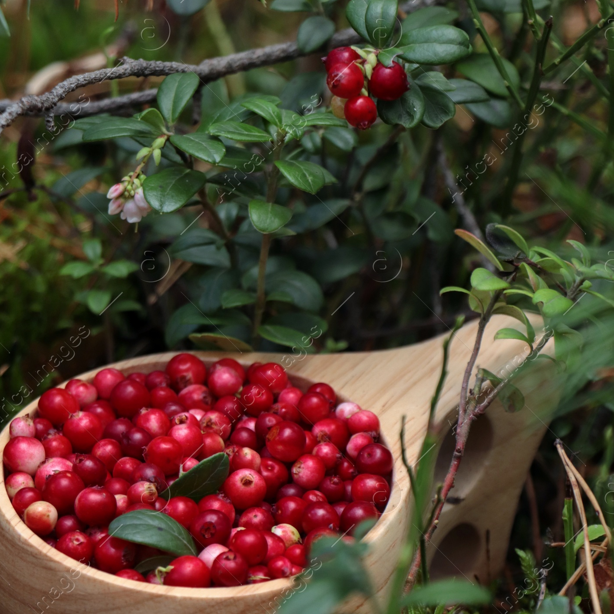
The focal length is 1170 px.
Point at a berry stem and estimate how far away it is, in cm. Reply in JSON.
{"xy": [265, 240], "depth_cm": 27.0}
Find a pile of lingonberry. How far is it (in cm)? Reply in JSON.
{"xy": [179, 432], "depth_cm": 25.4}
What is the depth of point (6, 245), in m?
0.342
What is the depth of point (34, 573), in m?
0.224
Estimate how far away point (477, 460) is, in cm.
27.9
